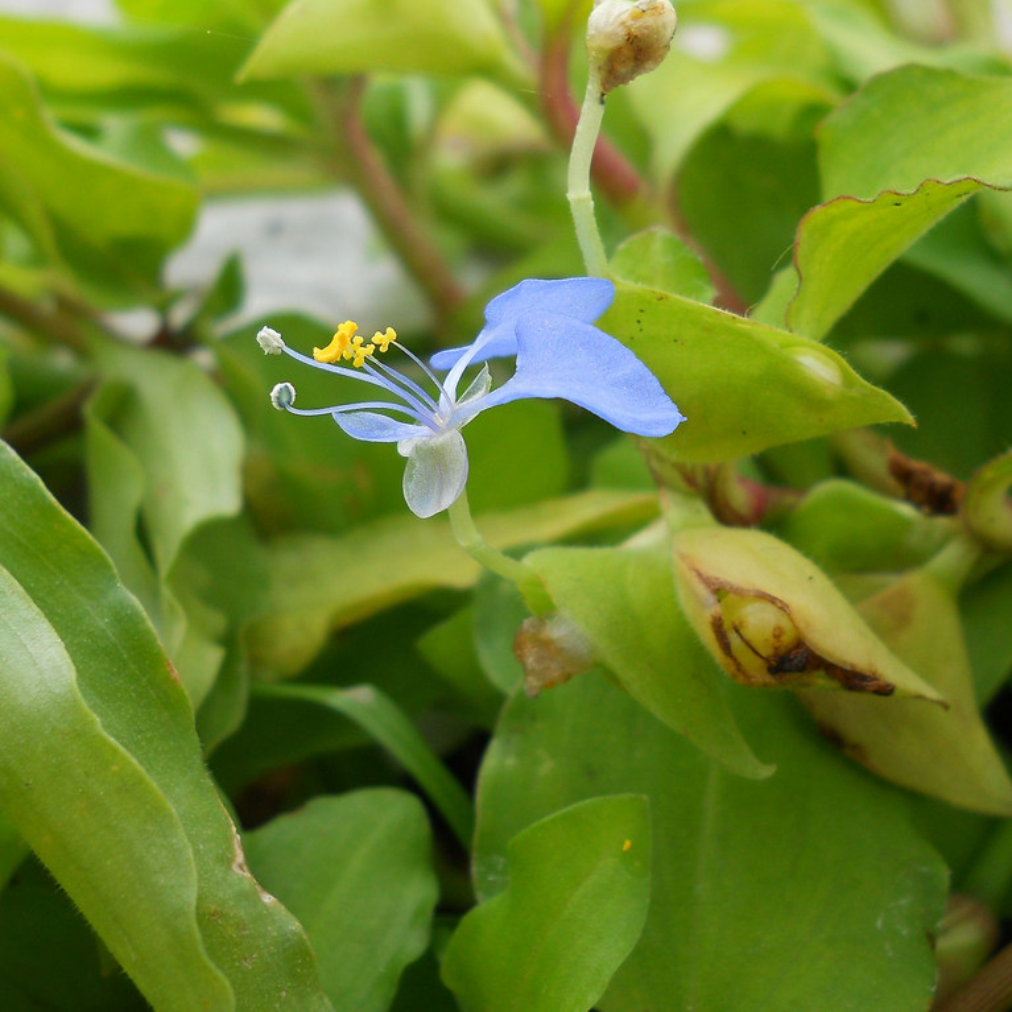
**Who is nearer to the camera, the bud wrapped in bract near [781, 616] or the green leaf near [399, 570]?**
That's the bud wrapped in bract.

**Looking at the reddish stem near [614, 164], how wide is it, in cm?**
0.3 centimeters wide.

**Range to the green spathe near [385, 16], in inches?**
It's 5.1 inches away.

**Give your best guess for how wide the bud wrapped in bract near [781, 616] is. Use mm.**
roughly 8 millimeters

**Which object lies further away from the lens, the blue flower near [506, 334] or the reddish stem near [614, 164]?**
I think the reddish stem.

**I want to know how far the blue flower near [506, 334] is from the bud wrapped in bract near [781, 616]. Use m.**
Approximately 0.023 meters.

